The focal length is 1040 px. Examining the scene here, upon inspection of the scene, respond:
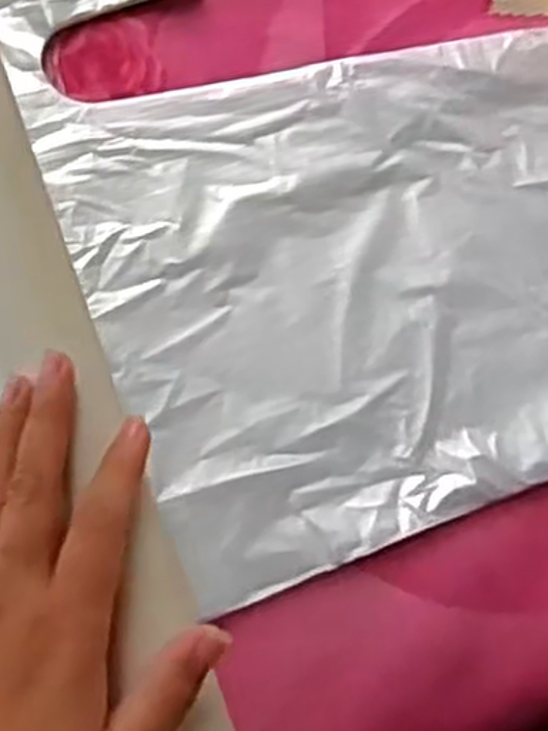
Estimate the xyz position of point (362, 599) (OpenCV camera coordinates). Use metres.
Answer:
(0.031, 0.084, 0.404)

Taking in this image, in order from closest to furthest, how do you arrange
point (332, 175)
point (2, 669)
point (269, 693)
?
point (2, 669), point (269, 693), point (332, 175)

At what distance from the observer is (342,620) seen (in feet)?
1.318

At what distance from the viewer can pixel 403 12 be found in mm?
453

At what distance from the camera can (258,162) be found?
1.398 feet

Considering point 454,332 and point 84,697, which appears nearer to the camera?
point 84,697

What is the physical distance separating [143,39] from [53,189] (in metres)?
0.083

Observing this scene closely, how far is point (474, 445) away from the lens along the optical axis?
1.364 ft

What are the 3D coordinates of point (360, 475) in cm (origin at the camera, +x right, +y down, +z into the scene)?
(3.2, 4.0, 41.1)

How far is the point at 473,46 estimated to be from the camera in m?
0.446

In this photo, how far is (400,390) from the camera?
419mm

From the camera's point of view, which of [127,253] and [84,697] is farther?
[127,253]

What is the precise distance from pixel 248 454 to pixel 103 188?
0.121 metres

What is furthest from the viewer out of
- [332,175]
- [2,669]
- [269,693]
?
[332,175]

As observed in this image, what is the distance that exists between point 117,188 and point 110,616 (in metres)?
0.170

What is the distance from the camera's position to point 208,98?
0.428 metres

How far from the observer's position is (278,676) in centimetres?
39.4

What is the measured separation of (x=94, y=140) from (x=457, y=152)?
0.151 metres

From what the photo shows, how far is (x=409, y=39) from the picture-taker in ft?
1.487

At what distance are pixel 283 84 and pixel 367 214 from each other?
6.5 centimetres

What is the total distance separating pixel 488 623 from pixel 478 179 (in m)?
0.172

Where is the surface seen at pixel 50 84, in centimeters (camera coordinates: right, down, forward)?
(-9.3, -11.8, 41.9)

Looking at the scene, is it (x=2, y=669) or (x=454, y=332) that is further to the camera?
(x=454, y=332)
